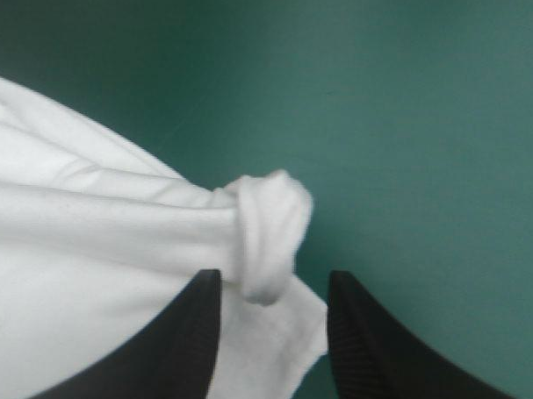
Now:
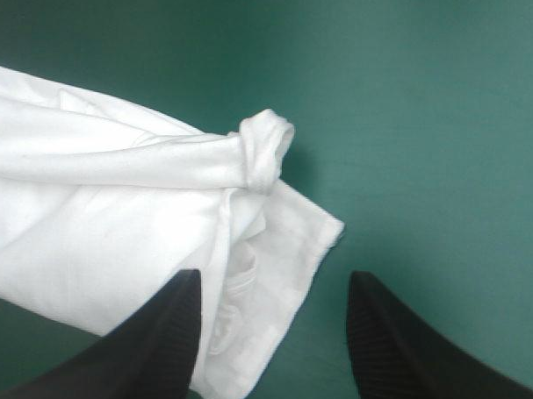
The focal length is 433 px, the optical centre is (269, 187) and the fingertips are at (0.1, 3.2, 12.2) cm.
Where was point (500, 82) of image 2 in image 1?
out of view
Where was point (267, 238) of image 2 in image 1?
[236, 329]
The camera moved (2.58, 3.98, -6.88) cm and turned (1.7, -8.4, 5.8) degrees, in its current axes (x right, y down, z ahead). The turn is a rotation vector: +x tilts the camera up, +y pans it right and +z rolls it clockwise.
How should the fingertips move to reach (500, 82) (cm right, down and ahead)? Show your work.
In image 1: out of view, so can't triangulate
Depth by eye ≈ 23.9 cm
Right of the camera ≈ 12.6 cm
Down from the camera ≈ -5.7 cm
Offset = (right, down, depth) - fingertips = (12.6, -5.7, 23.9) - (0.1, 3.2, 12.2) = (12.5, -8.9, 11.7) cm
Between the fingers? no
